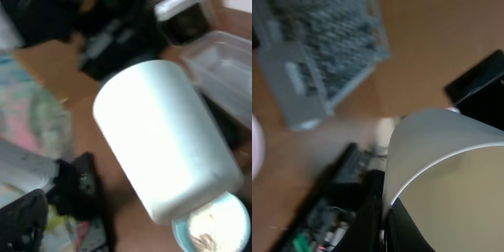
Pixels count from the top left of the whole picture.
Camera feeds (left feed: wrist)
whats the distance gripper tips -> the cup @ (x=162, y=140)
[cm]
4.4
